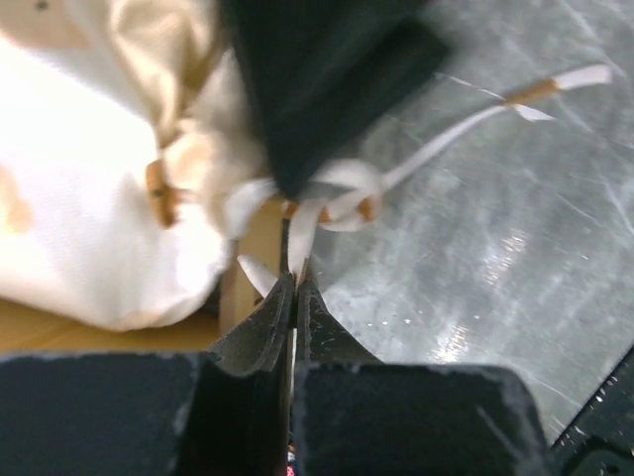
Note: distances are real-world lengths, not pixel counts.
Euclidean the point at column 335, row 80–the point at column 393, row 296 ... 17.8cm
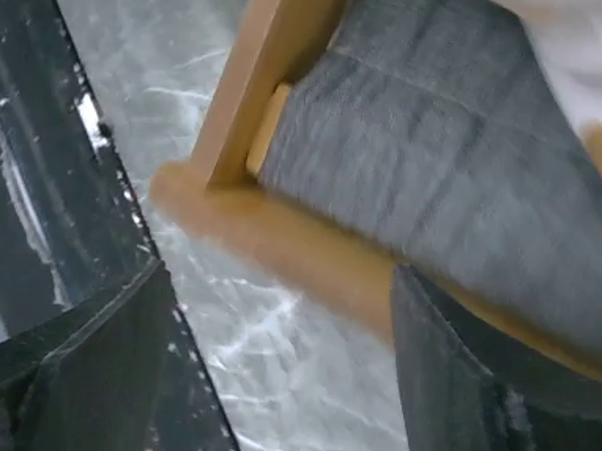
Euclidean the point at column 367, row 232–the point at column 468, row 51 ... 6.0cm
